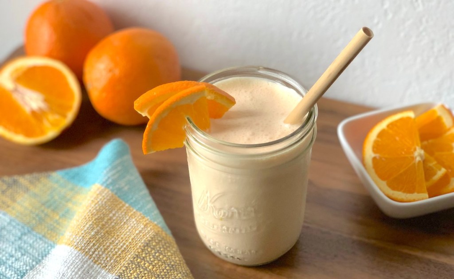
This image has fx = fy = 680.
Give me the width of the whole orange seen at (128, 71), please.
Answer:
3.1 inches.
Hey, how wide's the orange slice garnish seen at (177, 111)?
Answer:
1.5 inches.
how long the orange wedge seen at (174, 88) is?
Answer:
2.4 inches.
